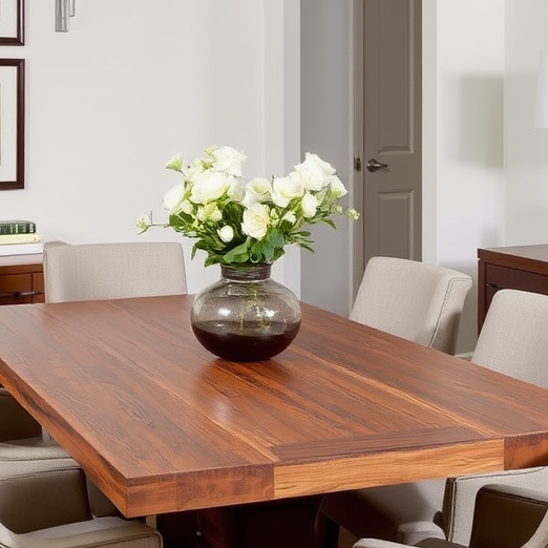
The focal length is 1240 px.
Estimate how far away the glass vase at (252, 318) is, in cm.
271.5
